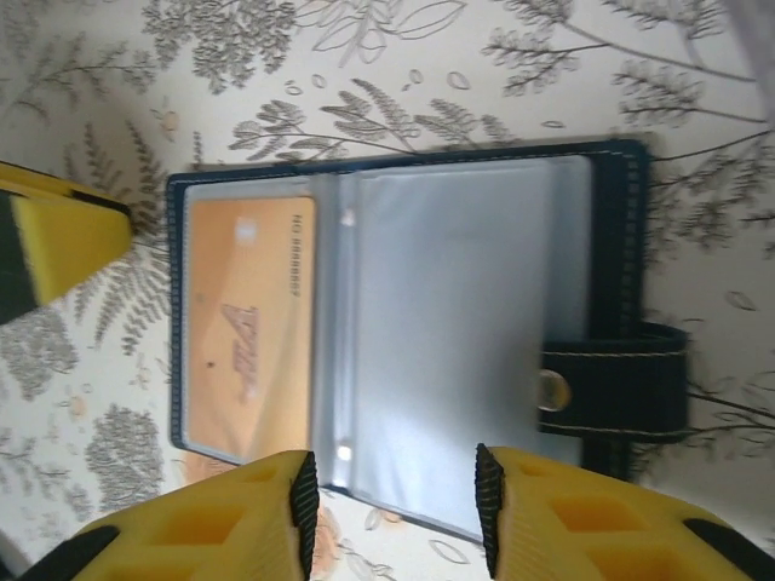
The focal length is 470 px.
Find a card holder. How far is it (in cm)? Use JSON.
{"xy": [475, 271], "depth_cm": 12.8}
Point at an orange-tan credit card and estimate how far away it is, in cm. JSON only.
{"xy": [251, 247], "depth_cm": 15.9}
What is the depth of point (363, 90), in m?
0.14
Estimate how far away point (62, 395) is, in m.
0.23
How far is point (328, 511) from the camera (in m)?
0.16
